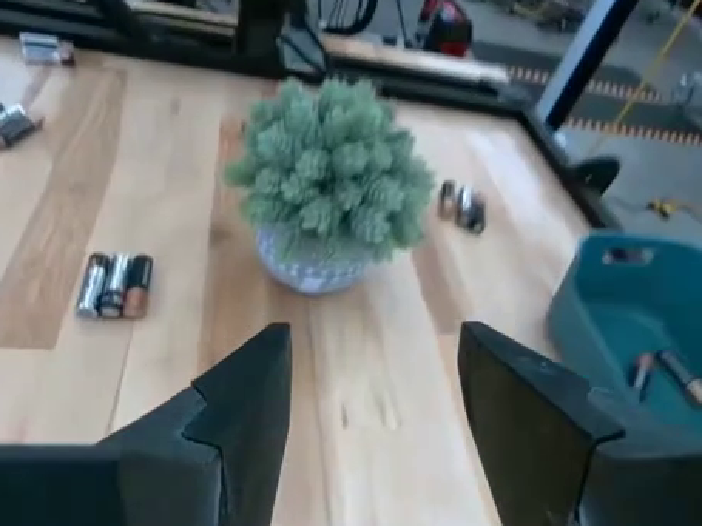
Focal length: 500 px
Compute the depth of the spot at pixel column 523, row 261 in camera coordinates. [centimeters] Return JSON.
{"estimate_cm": 49}

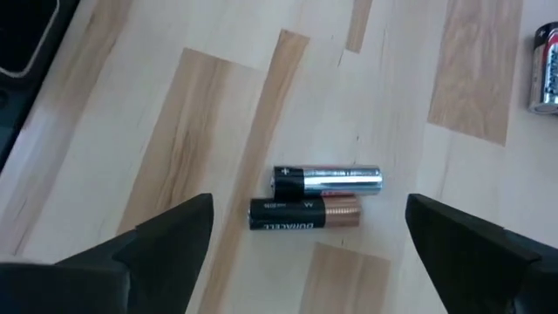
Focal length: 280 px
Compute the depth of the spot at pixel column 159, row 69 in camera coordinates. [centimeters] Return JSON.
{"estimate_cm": 14}

